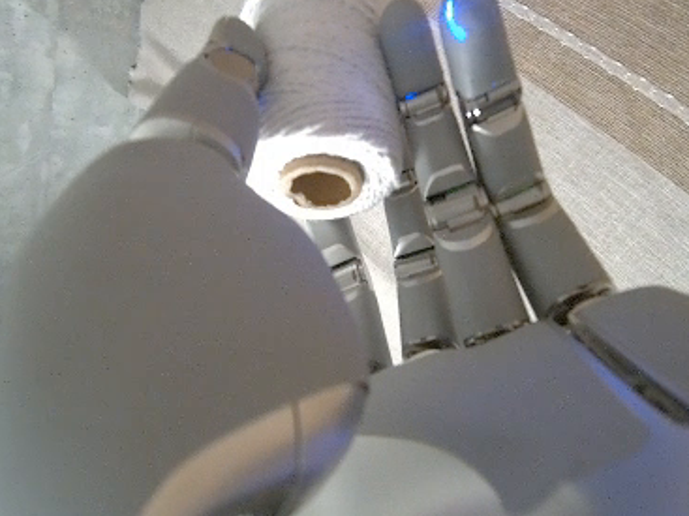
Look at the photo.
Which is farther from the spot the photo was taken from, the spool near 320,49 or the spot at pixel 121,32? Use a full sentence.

Of the spool near 320,49 and the spot at pixel 121,32, the camera is farther from the spot at pixel 121,32.

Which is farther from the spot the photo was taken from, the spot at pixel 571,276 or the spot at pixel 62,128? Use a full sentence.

Of the spot at pixel 571,276 and the spot at pixel 62,128, the camera is farther from the spot at pixel 62,128.

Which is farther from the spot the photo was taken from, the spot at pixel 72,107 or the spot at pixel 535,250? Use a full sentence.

Of the spot at pixel 72,107 and the spot at pixel 535,250, the camera is farther from the spot at pixel 72,107.

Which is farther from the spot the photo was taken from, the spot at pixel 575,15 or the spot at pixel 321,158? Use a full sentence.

Of the spot at pixel 575,15 and the spot at pixel 321,158, the camera is farther from the spot at pixel 575,15.

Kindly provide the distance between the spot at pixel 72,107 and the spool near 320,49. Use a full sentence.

The spool near 320,49 lies at a distance from the spot at pixel 72,107 of about 1.166 meters.

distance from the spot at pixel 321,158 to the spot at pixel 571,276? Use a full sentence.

The spot at pixel 321,158 and the spot at pixel 571,276 sit about 0.065 meters from each other.

